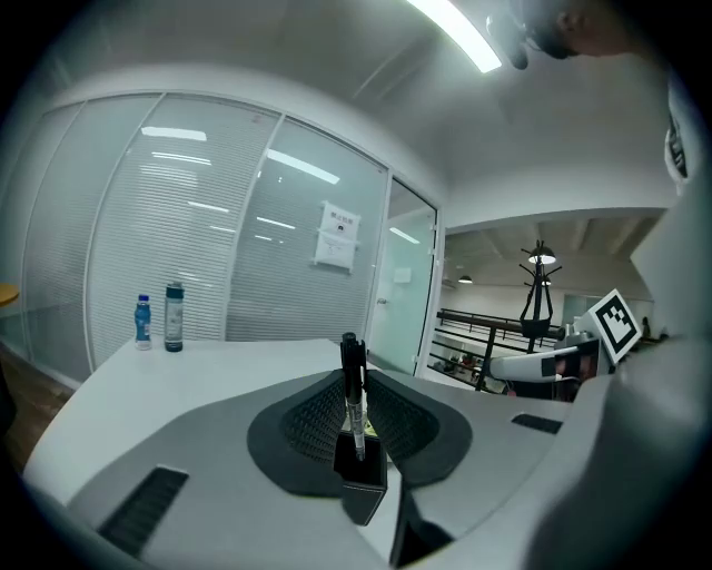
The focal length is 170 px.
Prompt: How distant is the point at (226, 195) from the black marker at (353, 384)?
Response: approximately 1.28 metres

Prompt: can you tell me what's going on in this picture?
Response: a wide fisheye view from a gripper shows its dark fingers at a black holder with a pen in it on a white table, with two bottles and a frosted glass wall behind.

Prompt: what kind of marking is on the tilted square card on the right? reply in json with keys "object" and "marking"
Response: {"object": "square card", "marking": "black and white blocky fiducial pattern"}

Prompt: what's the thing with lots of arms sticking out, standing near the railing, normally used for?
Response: it looks like a coat stand, which is used for hanging up coats, bags and hats.

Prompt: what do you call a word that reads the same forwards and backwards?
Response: it's called a palindrome.

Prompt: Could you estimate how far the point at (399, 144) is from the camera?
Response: approximately 1.63 metres

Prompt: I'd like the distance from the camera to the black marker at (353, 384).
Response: approximately 0.10 metres

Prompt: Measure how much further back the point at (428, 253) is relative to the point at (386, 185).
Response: approximately 0.53 metres

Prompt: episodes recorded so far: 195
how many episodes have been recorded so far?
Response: 195 episodes have been recorded so far.

